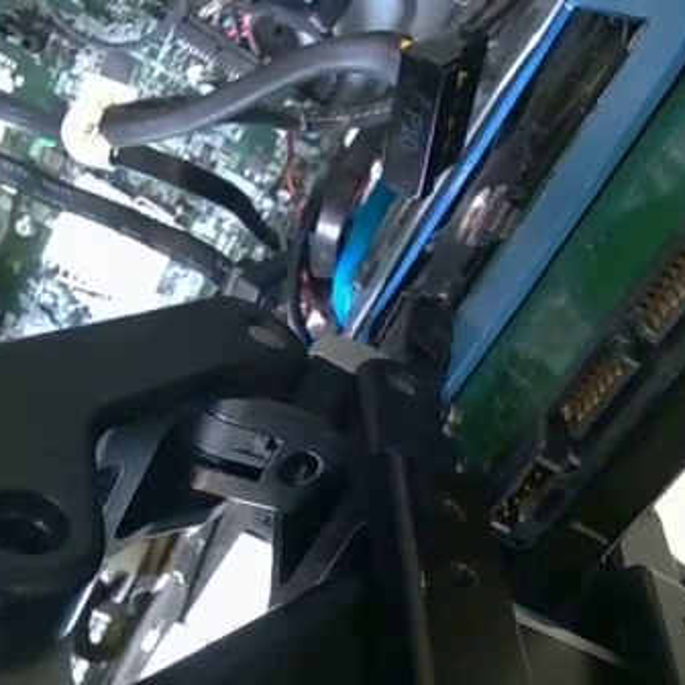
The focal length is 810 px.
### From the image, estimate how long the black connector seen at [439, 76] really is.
2.3 cm

